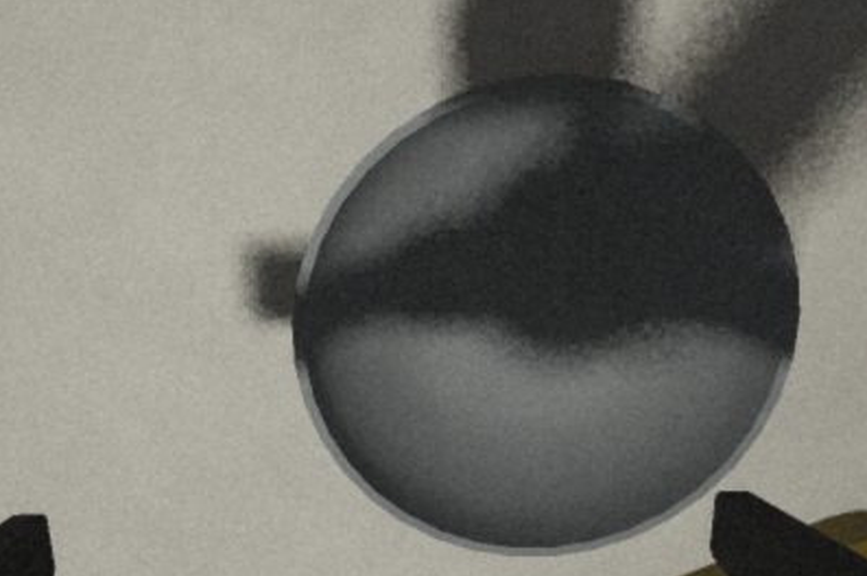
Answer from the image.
Does the ray from the fingers go within 40mm of the bowl seen at x=547, y=315? Reply YES or NO.
NO.
Which direction, left or right, aligns the end effector with the spot at pixel x=66, y=84?
Left.
How far ahead of the fingertips is the bowl seen at x=547, y=315, measured along the gripper's pointing direction?
Approx. 105mm.
